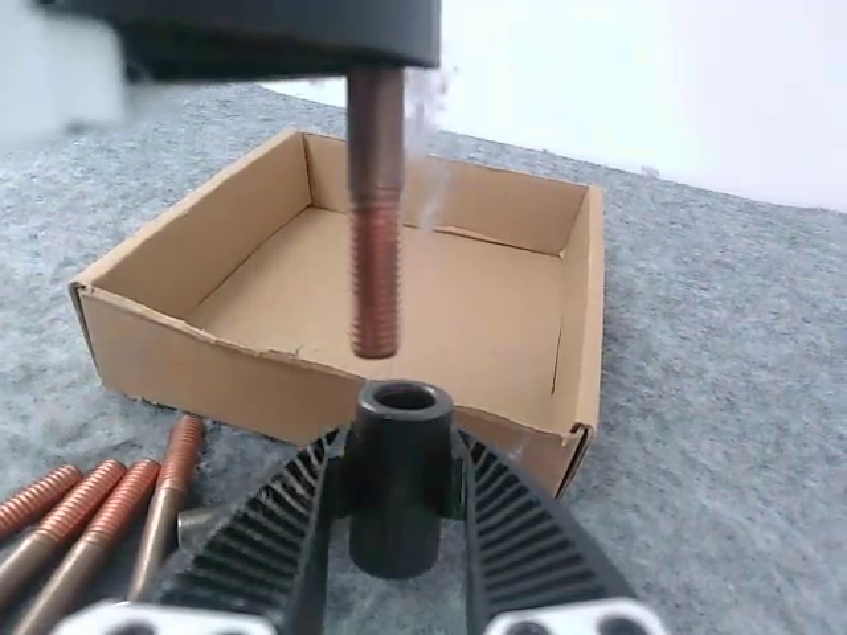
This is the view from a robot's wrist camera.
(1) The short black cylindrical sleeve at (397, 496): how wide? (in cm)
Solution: 1.8 cm
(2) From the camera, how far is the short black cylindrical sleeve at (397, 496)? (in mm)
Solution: 112 mm
